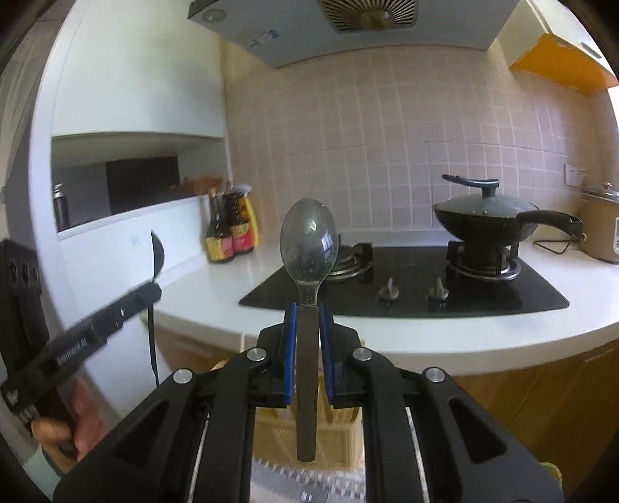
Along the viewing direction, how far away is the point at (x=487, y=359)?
25.2 centimeters
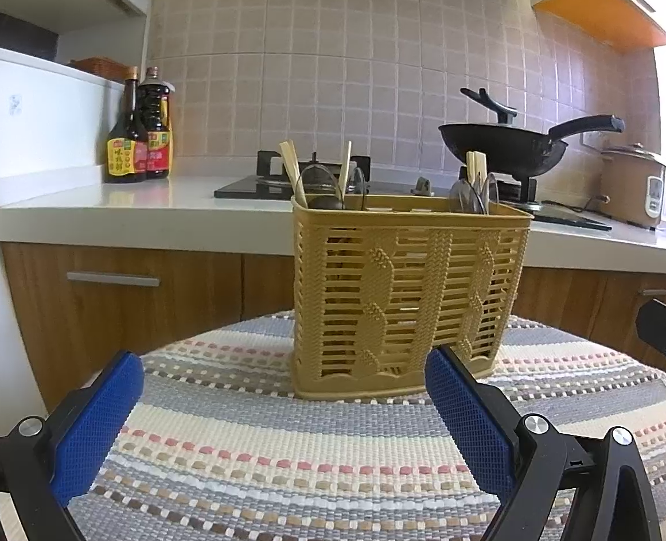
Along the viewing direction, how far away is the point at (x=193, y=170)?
91.5 centimeters
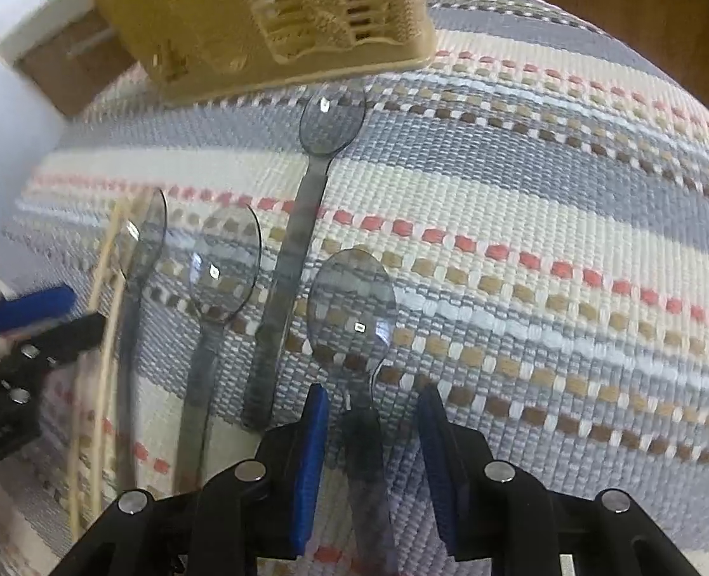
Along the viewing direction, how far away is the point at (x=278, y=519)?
6.4 centimeters
